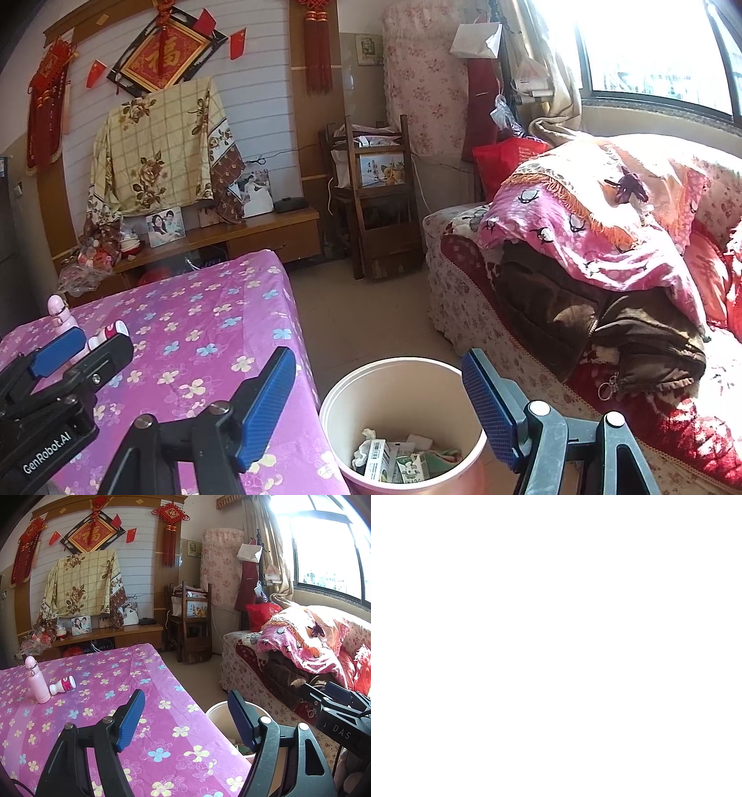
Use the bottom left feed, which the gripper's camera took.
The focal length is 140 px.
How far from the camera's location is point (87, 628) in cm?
132.6

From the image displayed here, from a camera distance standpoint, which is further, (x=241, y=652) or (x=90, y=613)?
(x=90, y=613)

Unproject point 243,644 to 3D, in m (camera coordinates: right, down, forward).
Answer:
(0.351, -0.062, 0.815)

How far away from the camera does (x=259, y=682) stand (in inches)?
28.81

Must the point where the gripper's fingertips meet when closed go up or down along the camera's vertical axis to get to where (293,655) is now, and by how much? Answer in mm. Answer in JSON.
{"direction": "up", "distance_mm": 31}

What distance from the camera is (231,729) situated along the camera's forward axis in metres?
0.562

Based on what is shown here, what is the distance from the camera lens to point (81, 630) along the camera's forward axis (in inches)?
50.28

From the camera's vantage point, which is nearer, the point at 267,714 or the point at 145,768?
the point at 145,768

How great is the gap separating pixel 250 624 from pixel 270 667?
55.5 centimetres

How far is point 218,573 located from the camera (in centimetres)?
152.6

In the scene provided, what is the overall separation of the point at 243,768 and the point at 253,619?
1.048 metres

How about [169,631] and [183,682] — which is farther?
[169,631]

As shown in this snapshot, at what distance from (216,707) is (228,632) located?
4.498 ft

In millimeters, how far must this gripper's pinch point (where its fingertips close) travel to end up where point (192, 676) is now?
1263

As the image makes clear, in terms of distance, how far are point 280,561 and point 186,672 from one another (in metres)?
1.648

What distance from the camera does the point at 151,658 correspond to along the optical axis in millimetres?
680

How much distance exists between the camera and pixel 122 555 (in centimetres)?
130.8

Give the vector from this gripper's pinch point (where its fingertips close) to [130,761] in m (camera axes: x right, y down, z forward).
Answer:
(-0.111, 0.182, 0.082)

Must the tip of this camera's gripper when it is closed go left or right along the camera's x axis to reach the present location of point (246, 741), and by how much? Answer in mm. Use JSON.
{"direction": "right", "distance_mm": 38}

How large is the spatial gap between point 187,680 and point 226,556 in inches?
60.05

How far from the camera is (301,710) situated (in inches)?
17.94

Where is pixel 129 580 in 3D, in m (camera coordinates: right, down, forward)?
(-0.687, -0.912, 1.487)

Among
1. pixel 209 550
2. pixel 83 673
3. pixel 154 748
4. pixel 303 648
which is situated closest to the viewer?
pixel 154 748

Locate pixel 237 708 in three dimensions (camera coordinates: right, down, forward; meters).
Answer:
(0.037, 0.038, 0.091)

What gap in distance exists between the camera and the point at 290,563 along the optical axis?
3.483 ft

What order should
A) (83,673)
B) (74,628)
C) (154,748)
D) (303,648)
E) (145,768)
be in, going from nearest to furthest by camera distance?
(145,768) < (154,748) < (83,673) < (303,648) < (74,628)

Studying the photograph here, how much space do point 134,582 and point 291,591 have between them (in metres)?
1.852
